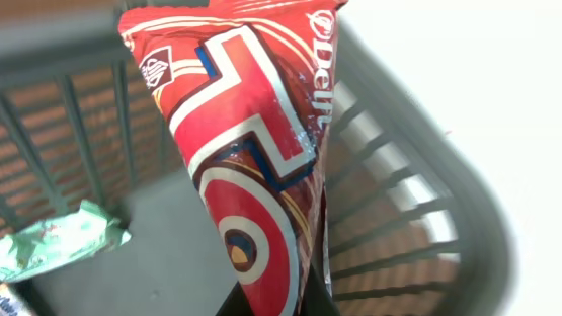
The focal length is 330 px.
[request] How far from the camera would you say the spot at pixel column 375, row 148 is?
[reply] I'd say 29.6 centimetres.
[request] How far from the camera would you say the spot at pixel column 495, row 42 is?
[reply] I'd say 38.3 centimetres.
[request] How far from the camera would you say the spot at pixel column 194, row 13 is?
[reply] I'd say 7.5 centimetres.
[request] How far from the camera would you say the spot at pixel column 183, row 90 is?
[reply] I'd say 6.5 centimetres.
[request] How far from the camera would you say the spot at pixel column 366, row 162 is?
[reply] I'd say 31.0 centimetres.
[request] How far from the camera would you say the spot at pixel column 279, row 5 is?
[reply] I'd say 7.1 centimetres.
